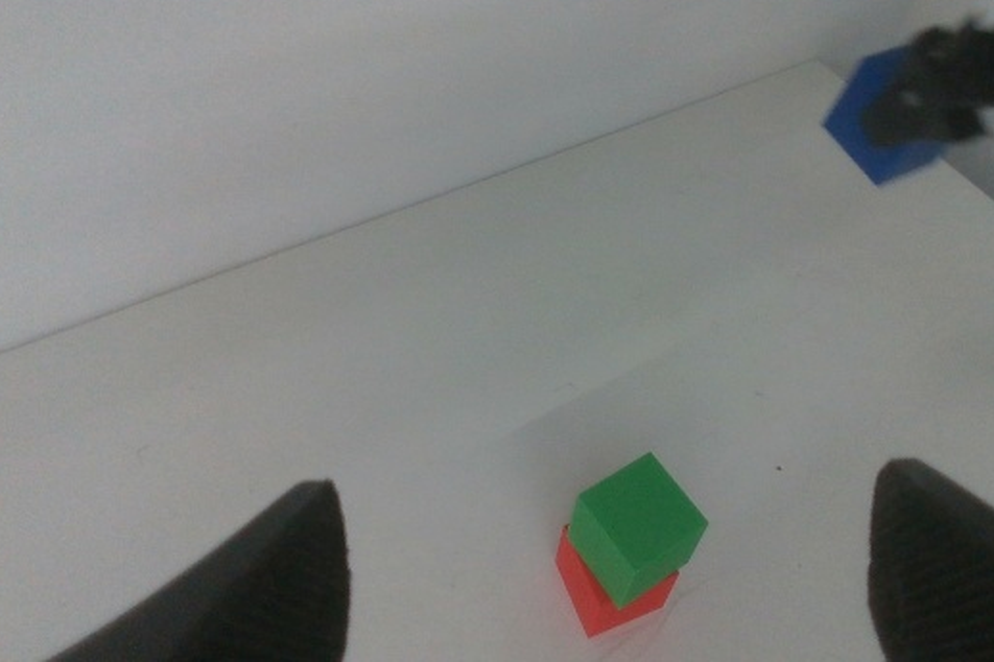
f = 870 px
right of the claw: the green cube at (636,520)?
yes
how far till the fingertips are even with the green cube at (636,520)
26.7 cm
